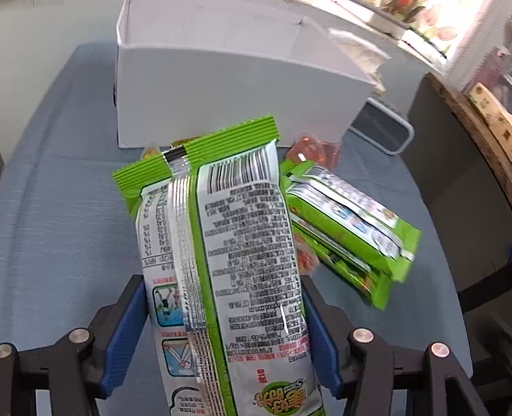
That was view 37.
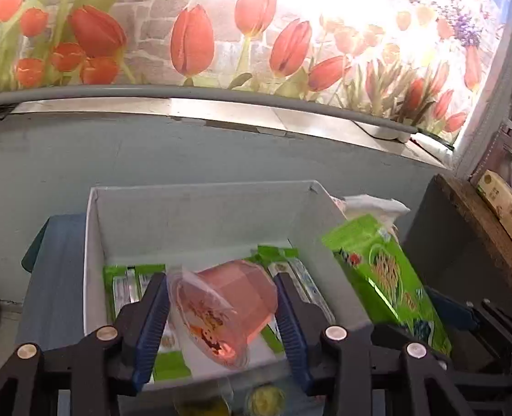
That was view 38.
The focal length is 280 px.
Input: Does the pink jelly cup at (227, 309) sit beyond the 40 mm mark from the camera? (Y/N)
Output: Y
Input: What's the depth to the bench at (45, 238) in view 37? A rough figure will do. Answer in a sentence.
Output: Along the camera's viewing axis, the bench at (45, 238) in view 37 is 185 mm out.
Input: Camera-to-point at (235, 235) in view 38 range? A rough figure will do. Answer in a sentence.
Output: From where the picture was taken, the point at (235, 235) in view 38 is about 390 mm away.
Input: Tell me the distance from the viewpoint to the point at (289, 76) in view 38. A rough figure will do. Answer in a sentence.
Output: In camera coordinates, the point at (289, 76) in view 38 has a depth of 403 mm.
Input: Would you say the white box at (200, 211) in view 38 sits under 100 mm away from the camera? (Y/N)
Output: N
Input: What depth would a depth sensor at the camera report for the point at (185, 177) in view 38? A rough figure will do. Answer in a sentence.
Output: In camera coordinates, the point at (185, 177) in view 38 has a depth of 478 mm.
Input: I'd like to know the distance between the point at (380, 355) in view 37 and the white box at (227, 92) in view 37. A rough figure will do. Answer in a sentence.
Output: The 3D distance between the point at (380, 355) in view 37 and the white box at (227, 92) in view 37 comes to 248 mm.
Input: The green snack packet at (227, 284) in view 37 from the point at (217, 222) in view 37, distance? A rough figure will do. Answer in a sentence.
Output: The actual distance between the green snack packet at (227, 284) in view 37 and the point at (217, 222) in view 37 is close to 22 mm.
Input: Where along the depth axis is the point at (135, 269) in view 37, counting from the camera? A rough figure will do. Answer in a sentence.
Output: The distance between the lens and the point at (135, 269) in view 37 is 204 mm.
